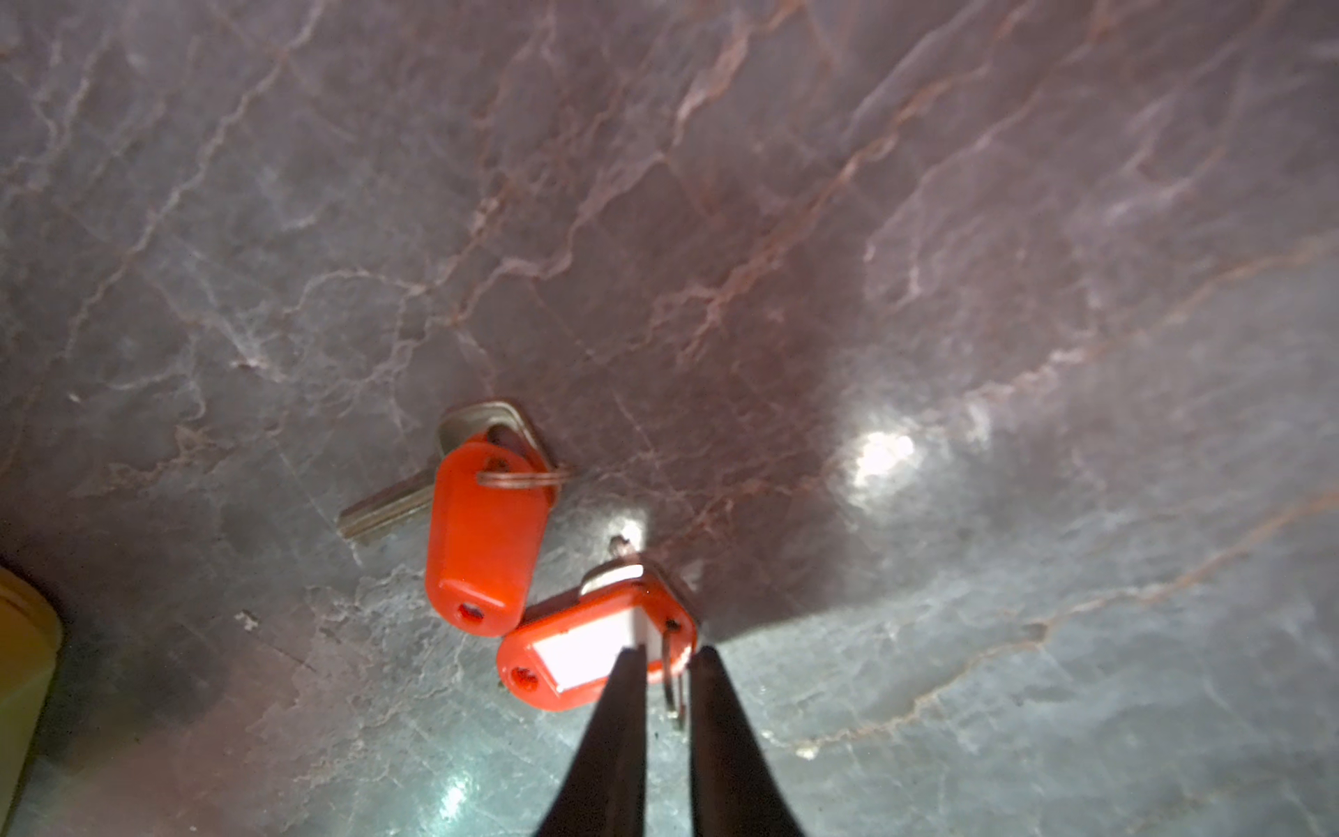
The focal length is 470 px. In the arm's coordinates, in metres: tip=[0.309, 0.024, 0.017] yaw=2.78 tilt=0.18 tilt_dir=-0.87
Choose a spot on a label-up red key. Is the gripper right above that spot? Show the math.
Label-up red key: at (579, 648)
Where the gripper would land: (668, 652)
Error right in the image ~ -0.020 m
Error up in the image ~ -0.001 m
Image right, in the arm's axes = (cos(yaw), sin(yaw)) = (cos(2.78), sin(2.78)) = (-0.935, 0.354)
Image up, in the arm's axes = (-sin(yaw), cos(yaw)) = (-0.354, -0.935)
Move = error right * image right + error up * image up = -0.020 * (-0.935, 0.354) + (-0.001) * (-0.354, -0.935) = (0.019, -0.006) m
Target = tip + move = (0.309, 0.024) + (0.019, -0.006) = (0.328, 0.018) m
Distance to move = sqrt(0.019**2 + (-0.006)**2) = 0.01992 m
Lined up (within 0.02 m)? 0.01992 < 0.02, so yes
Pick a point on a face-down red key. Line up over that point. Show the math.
Face-down red key: at (487, 537)
Where the gripper would land: (668, 652)
Error right in the image ~ -0.036 m
Error up in the image ~ 0.026 m
Image right, in the arm's axes = (cos(yaw), sin(yaw)) = (cos(2.78), sin(2.78)) = (-0.935, 0.354)
Image up, in the arm's axes = (-sin(yaw), cos(yaw)) = (-0.354, -0.935)
Move = error right * image right + error up * image up = -0.036 * (-0.935, 0.354) + 0.026 * (-0.354, -0.935) = (0.024, -0.037) m
Target = tip + move = (0.309, 0.024) + (0.024, -0.037) = (0.333, -0.013) m
Distance to move = sqrt(0.024**2 + (-0.037)**2) = 0.044 m
Already lined up (within 0.02 m)? 0.044 >= 0.02, so no
